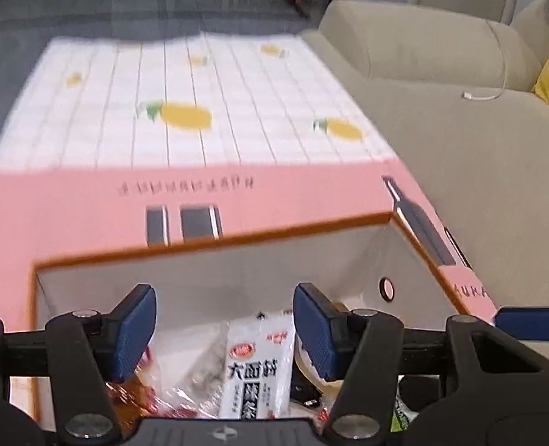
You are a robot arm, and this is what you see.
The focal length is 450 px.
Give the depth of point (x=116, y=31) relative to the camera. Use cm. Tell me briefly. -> 207.4 cm, roughly.
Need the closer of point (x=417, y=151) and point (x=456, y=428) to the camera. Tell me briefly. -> Point (x=456, y=428) is closer.
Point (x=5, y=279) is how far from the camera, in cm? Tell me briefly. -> Maybe 40.3 cm.
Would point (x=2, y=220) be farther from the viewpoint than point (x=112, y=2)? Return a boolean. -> false
